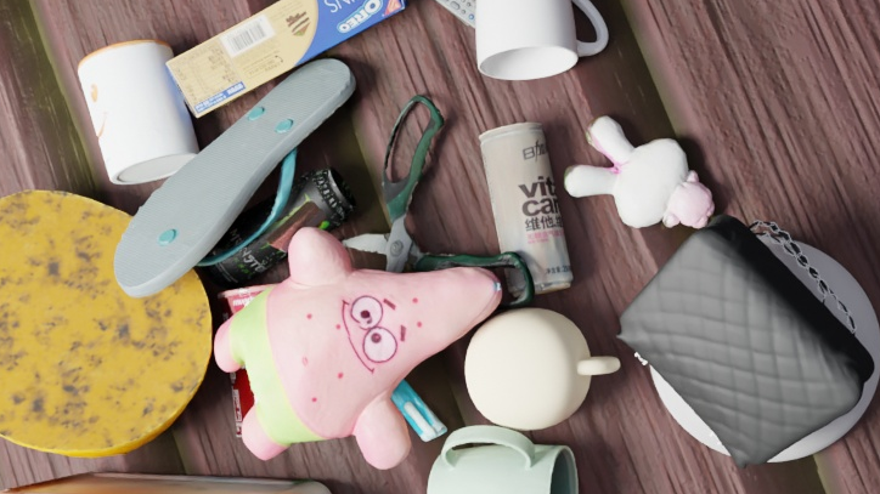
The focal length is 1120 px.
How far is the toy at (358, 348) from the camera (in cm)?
84.9
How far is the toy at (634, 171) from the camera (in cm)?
89.7
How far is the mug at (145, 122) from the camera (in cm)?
97.1
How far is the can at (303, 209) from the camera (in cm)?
95.0
